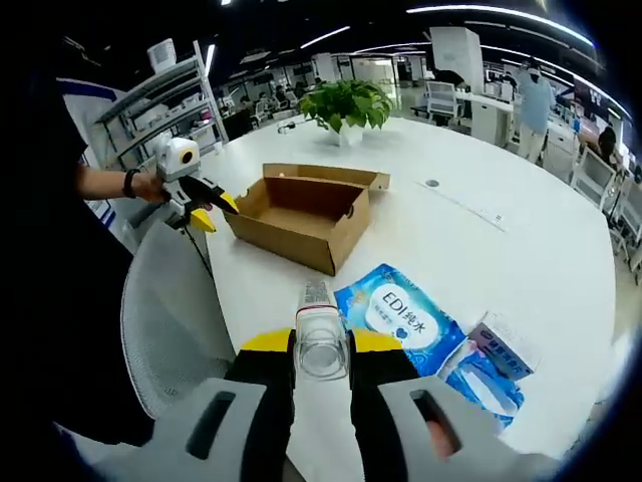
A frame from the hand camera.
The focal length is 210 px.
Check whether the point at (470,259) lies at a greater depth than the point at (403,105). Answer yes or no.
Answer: No.
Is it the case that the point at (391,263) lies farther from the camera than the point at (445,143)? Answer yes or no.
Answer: No.
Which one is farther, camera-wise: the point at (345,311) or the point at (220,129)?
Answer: The point at (220,129).
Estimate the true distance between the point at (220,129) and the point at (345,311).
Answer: 95.8 inches.
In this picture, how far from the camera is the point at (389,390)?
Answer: 2.1 inches.
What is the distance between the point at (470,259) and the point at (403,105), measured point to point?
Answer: 208.0 inches.
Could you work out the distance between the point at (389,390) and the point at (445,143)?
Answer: 37.2 inches.
